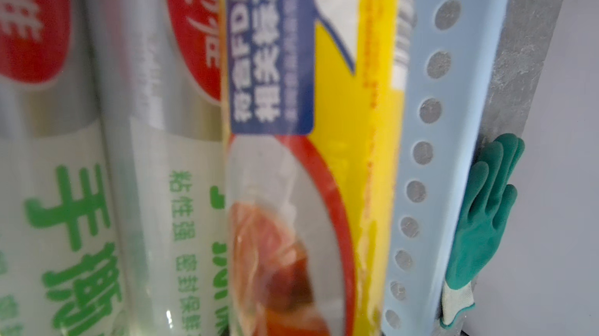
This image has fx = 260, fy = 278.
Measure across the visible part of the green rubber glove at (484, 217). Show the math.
Real size ≈ 22.5 cm
Edges: (462, 313), (505, 134)
Apparent size = √((505 - 462)² + (313 - 134)²) = 184 px
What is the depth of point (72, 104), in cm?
6.2
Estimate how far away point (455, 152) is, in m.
0.091
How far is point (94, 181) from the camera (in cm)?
6.9
